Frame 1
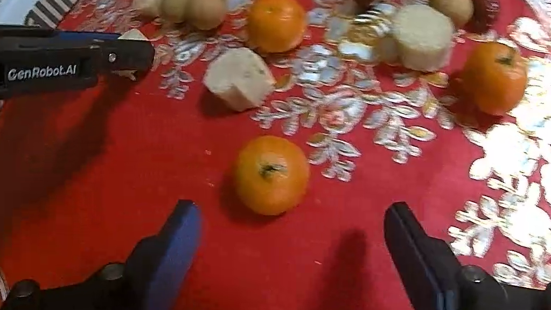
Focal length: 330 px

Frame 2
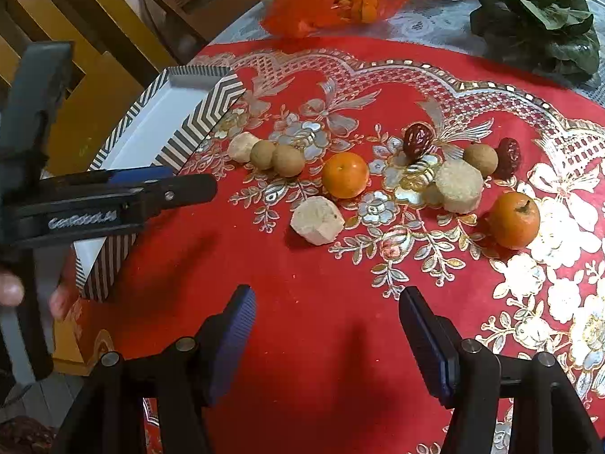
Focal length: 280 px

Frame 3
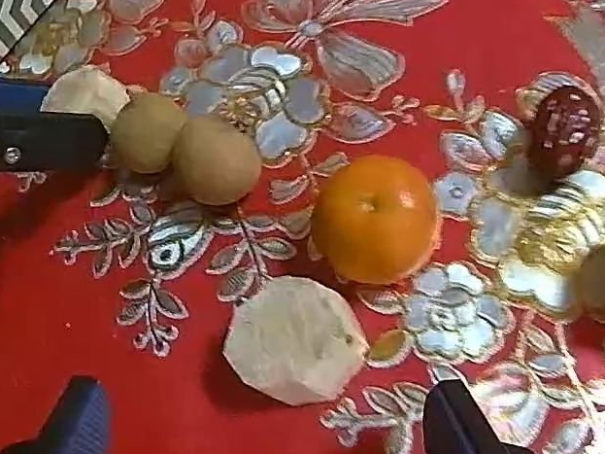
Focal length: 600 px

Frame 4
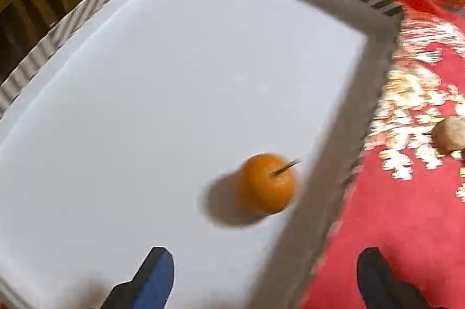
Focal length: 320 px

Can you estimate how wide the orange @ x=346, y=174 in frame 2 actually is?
0.033 m

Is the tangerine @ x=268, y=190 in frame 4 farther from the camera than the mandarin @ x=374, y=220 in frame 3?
Yep

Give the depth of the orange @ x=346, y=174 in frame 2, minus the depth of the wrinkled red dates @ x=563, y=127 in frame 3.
0.036 m

